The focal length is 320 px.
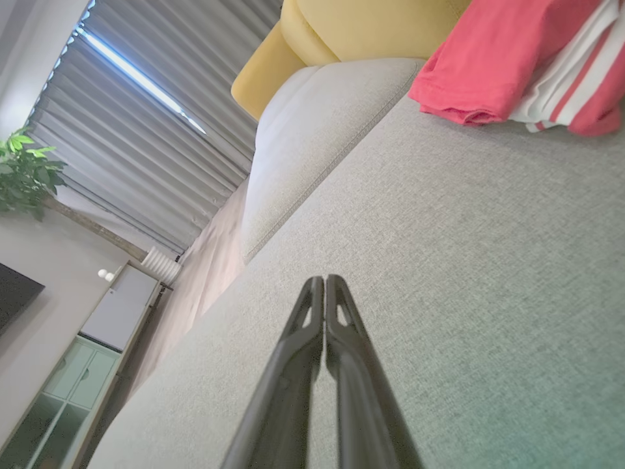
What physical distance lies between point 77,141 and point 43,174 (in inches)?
32.10

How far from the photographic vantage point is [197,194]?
3.875 m

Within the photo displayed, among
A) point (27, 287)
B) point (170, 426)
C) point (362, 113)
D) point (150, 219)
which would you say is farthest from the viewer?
point (150, 219)

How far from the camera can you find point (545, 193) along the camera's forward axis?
161 mm

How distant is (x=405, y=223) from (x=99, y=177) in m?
4.284

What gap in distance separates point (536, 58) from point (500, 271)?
0.114 m

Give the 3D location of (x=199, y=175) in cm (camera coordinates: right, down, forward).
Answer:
(-129.9, -67.3, 378.4)

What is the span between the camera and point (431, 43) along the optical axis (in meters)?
0.577

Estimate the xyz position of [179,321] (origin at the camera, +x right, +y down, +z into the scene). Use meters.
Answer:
(-0.927, 0.606, 2.207)

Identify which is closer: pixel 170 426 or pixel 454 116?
pixel 454 116

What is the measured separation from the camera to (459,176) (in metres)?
0.215

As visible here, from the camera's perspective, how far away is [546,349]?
4.81 inches

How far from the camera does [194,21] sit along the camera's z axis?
315.4 cm

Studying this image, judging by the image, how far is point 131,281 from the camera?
111.61 inches

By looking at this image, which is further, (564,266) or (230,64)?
(230,64)

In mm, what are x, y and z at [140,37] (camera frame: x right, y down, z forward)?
(-1631, -1865, 3165)

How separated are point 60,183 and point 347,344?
3.668 m

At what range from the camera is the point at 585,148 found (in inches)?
6.30

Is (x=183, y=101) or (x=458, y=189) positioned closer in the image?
(x=458, y=189)

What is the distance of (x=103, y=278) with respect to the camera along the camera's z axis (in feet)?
9.924

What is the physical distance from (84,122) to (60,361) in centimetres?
258.5

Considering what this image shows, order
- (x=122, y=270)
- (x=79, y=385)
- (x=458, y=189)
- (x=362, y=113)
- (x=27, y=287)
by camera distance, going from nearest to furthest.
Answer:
(x=458, y=189)
(x=362, y=113)
(x=79, y=385)
(x=27, y=287)
(x=122, y=270)

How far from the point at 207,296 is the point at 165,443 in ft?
5.939
